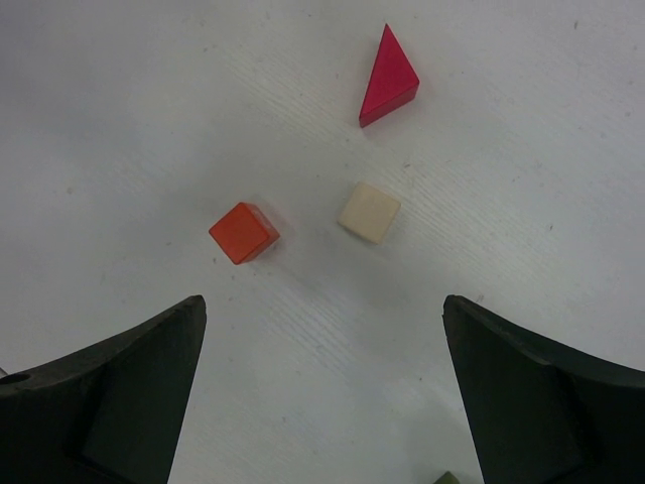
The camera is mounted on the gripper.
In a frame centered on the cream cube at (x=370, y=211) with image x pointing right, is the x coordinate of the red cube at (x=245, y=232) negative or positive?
negative

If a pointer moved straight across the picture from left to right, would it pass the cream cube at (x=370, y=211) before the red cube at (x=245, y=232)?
no

